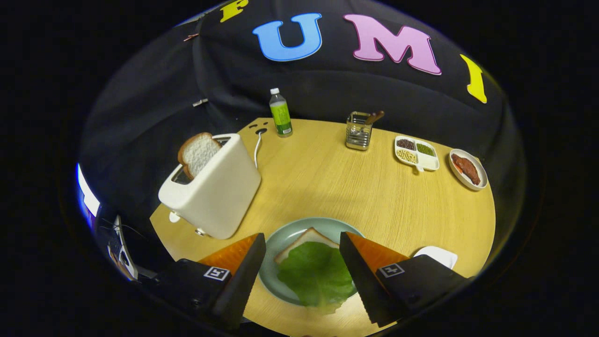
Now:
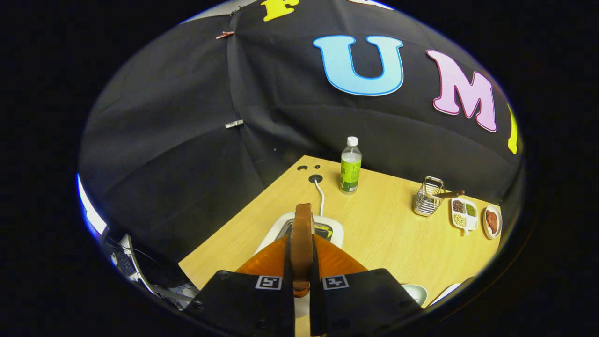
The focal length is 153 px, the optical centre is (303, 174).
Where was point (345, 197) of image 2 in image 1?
[281, 139]
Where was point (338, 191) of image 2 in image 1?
[276, 136]
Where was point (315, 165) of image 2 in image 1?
[264, 123]
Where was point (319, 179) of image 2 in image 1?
[263, 131]
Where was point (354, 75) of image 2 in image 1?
[283, 47]
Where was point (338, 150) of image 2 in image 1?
hidden
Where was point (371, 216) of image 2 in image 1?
[299, 151]
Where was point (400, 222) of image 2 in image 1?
[330, 154]
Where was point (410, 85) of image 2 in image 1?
[329, 45]
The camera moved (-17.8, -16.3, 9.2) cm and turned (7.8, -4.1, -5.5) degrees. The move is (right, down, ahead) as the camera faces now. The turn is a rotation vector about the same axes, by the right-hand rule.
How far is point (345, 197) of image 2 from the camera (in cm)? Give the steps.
Match in image 1: (281, 139)
Lens distortion: too large to triangulate
Estimated depth ≈ 50.5 cm
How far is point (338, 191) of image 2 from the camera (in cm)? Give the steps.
Match in image 1: (276, 136)
Lens distortion: too large to triangulate
Estimated depth ≈ 53.5 cm
